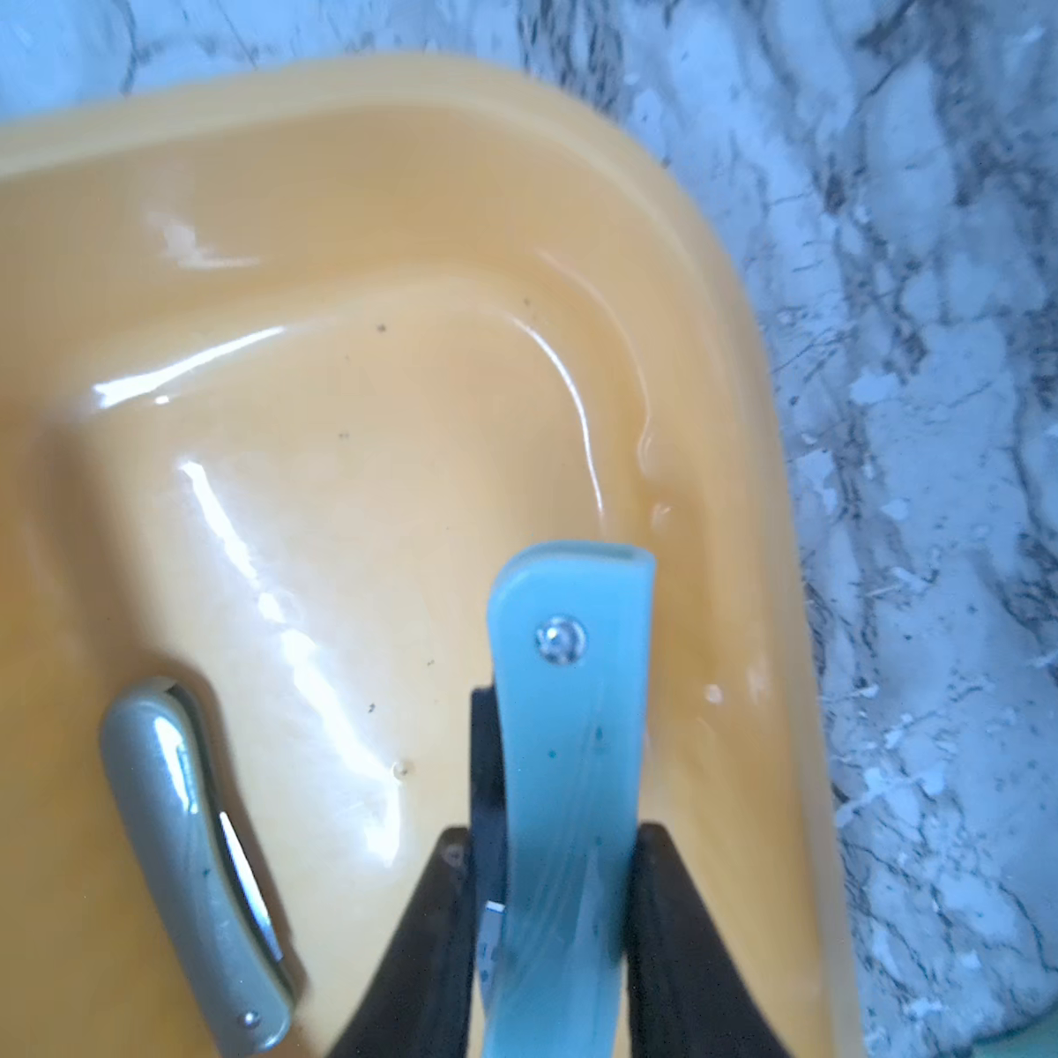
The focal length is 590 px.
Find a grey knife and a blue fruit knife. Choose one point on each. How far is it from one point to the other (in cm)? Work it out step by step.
Grey knife: pixel (196, 870), depth ≈ 14.6 cm
Blue fruit knife: pixel (570, 698), depth ≈ 7.4 cm
Offset across the image ≈ 10.7 cm
Depth offset = 14.6 − 7.4 = 7.2 cm
Distance = √(offset across the image² + depth offset²) = √(10.7² + 7.2²) = 12.9 cm
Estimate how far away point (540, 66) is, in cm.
13.3
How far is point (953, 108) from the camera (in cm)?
14.3
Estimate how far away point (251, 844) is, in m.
0.16
